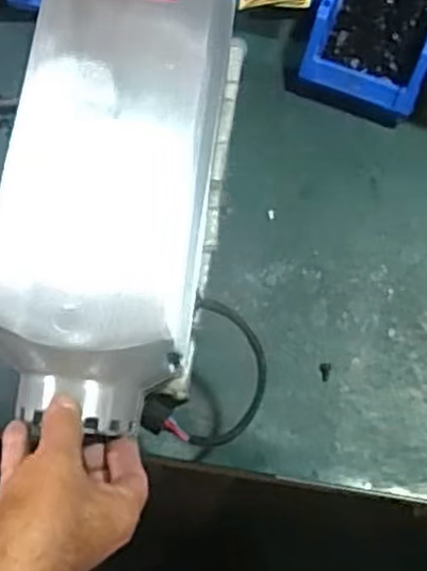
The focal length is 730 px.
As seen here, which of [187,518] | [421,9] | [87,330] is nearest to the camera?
[87,330]

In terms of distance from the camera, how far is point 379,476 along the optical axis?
2.077 ft

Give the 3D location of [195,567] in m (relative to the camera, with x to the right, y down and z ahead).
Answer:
(-0.030, 0.466, 1.279)

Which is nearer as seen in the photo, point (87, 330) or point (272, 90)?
point (87, 330)

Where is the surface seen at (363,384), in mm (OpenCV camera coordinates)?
(132, 85, 654)

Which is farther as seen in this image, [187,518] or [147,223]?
[187,518]

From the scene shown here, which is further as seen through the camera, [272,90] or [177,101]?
[272,90]

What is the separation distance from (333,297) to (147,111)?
270 mm

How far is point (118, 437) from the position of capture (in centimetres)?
50.5

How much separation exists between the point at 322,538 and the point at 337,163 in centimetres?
78.6

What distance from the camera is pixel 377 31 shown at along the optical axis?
719 mm

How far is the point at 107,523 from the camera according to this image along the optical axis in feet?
1.36

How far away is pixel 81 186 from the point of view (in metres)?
0.49

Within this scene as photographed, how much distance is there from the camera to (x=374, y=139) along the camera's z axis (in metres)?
0.71

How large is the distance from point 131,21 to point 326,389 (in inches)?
13.86

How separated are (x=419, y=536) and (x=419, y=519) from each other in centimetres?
2.6

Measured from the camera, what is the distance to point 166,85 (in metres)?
0.49

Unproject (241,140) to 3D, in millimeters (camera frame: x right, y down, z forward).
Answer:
(27, -144, 713)

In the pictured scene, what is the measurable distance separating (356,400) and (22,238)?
32.9cm

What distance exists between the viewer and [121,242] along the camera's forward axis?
0.48 metres

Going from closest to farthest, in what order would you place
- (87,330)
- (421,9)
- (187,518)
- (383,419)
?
1. (87,330)
2. (383,419)
3. (421,9)
4. (187,518)

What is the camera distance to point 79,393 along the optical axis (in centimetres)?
48.2

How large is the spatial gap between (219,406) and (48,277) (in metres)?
0.24
